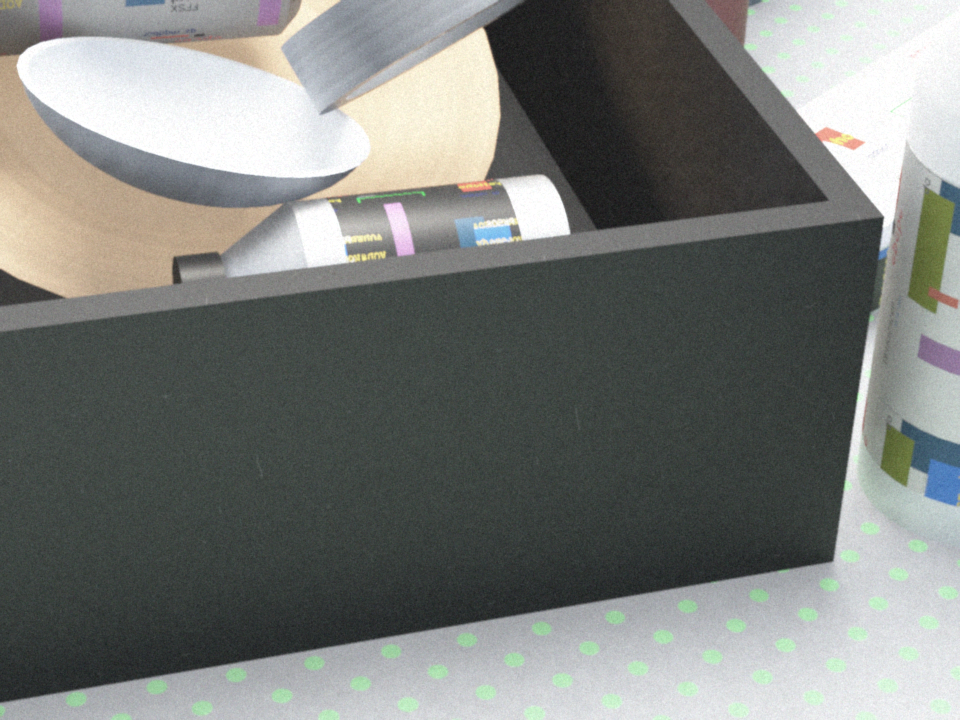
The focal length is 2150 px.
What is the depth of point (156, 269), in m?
0.702
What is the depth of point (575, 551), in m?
0.612
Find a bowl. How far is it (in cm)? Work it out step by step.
Pixel: (188, 122)
Opposite edges: (23, 84), (355, 167)
Apparent size = √((355 − 23)² + (167 − 84)²) = 342 px
Actual size ≈ 10.2 cm
Depth = focal length × actual size ÷ apparent size = 2150 × 10.2 ÷ 342 = 64.1 cm
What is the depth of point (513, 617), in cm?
61.9
